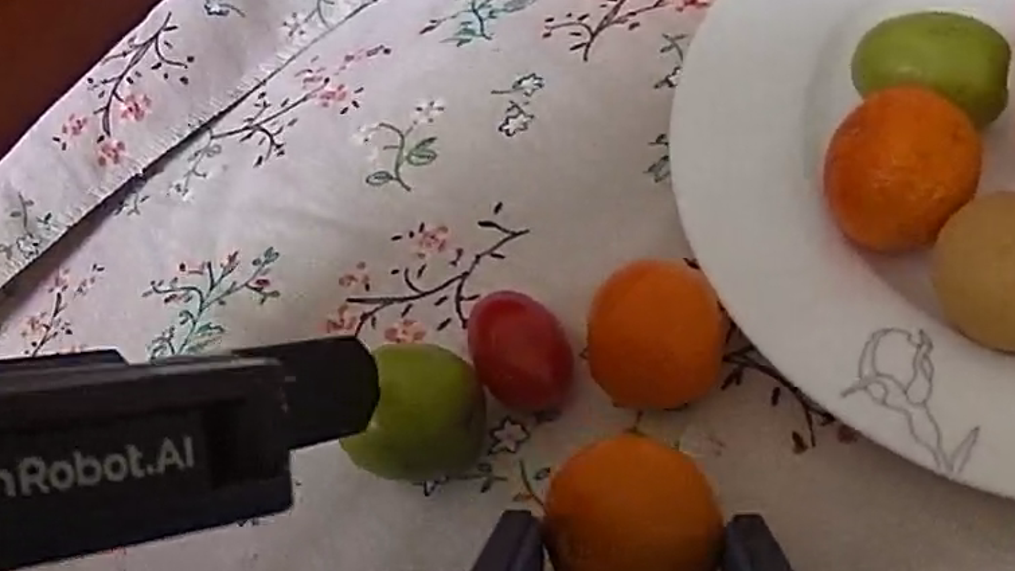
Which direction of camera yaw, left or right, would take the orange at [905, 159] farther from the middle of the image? left
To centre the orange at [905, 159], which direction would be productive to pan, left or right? right
